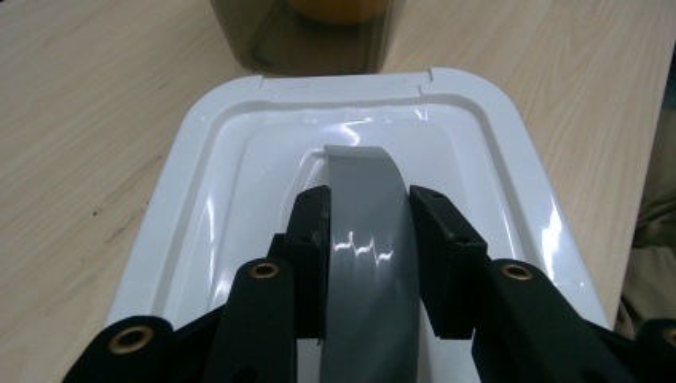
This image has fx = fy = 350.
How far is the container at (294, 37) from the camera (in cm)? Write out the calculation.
True size ~ 12.1 cm
Edge pixels: (227, 38), (388, 38)
Apparent size = 388 - 227 = 161 px
Depth = focal length * true size / apparent size = 350 * 12.1 / 161 = 26.3 cm
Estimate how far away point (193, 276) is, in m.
0.135
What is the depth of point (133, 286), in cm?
12.2
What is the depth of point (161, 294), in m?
0.123
